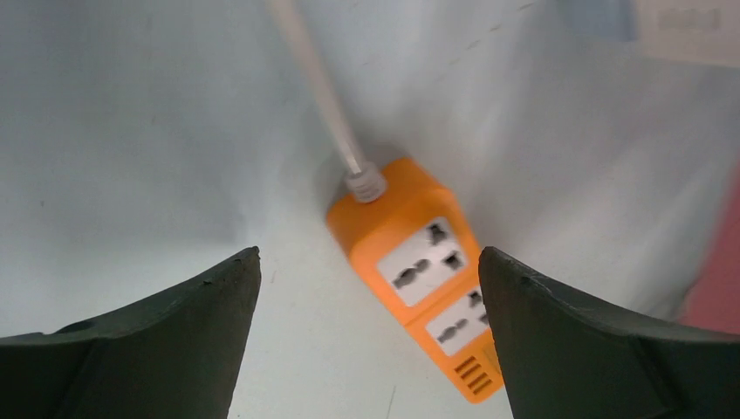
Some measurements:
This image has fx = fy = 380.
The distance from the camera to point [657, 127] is 23 centimetres.
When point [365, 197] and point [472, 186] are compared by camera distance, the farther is point [472, 186].
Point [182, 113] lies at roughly 13 centimetres from the camera.
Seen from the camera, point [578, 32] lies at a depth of 18 centimetres.
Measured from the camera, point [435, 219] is 15 centimetres away.
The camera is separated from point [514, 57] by 17 centimetres.
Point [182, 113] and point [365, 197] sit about 7 centimetres from each other.
